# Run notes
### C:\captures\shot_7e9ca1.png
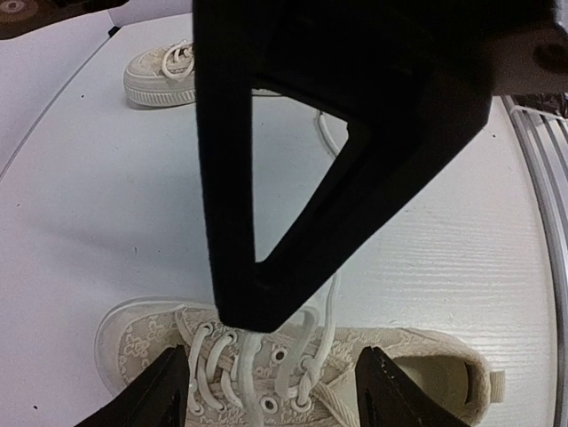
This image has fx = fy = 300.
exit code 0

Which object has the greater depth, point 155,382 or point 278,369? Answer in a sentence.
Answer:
Between point 155,382 and point 278,369, the one lying at greater depth is point 278,369.
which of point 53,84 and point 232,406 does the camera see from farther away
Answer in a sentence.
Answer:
From the camera's viewpoint, the farther of point 53,84 and point 232,406 is point 53,84.
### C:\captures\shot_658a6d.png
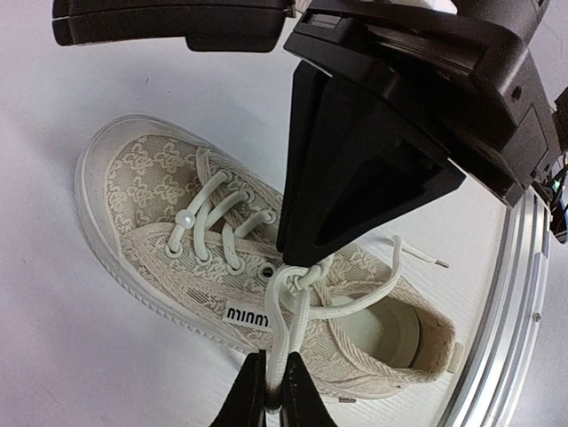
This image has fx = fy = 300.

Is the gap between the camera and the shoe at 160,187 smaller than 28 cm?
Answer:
Yep.
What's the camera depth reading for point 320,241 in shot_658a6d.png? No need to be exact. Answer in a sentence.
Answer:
As far as I can tell, point 320,241 in shot_658a6d.png is 12 cm from the camera.
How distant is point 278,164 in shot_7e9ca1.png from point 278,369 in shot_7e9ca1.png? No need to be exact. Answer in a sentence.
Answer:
distance from point 278,369 in shot_7e9ca1.png to point 278,164 in shot_7e9ca1.png is roughly 19 cm
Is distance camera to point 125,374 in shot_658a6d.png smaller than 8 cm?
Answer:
Nope.
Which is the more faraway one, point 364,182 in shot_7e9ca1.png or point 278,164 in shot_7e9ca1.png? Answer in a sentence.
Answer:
Given point 364,182 in shot_7e9ca1.png and point 278,164 in shot_7e9ca1.png, the farther one from the lens is point 278,164 in shot_7e9ca1.png.
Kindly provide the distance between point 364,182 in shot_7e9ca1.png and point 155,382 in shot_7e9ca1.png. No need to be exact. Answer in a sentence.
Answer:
The estimated distance from point 155,382 in shot_7e9ca1.png to point 364,182 in shot_7e9ca1.png is 7 cm.
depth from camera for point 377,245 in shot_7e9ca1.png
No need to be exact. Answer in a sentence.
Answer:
Point 377,245 in shot_7e9ca1.png appears at a camera distance of 23 cm.
